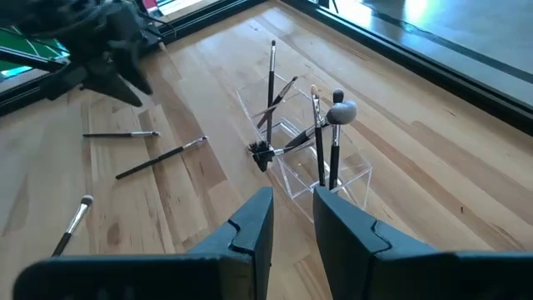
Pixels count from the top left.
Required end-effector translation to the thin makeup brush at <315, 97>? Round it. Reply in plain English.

About 1in right, 1in up and 6in forward.

